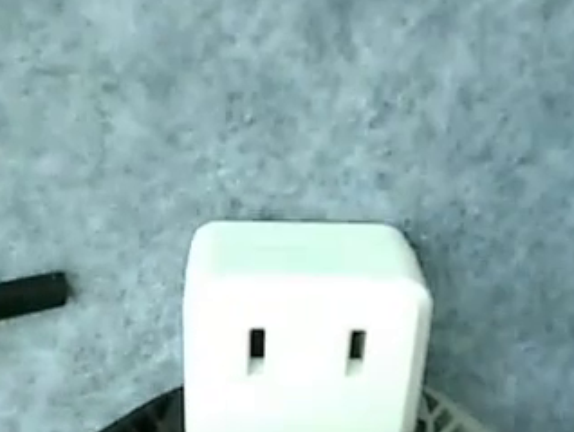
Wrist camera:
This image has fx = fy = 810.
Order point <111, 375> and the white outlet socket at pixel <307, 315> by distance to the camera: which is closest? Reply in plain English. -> Comparing how far point <111, 375> and the white outlet socket at pixel <307, 315> are from the camera, the nearer is the white outlet socket at pixel <307, 315>.
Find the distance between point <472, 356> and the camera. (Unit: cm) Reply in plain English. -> Measured from the camera, point <472, 356> is 11.8 centimetres away.
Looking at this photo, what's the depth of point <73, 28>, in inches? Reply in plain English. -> The distance between the lens and point <73, 28> is 4.0 inches.
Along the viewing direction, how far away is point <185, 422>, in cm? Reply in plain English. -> In this image, the depth of point <185, 422> is roughly 10.2 centimetres.
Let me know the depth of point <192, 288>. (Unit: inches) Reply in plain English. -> Relative to the camera, point <192, 288> sits at a depth of 3.6 inches.
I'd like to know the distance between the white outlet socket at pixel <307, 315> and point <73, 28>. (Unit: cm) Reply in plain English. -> The direct distance between the white outlet socket at pixel <307, 315> and point <73, 28> works out to 4.6 centimetres.
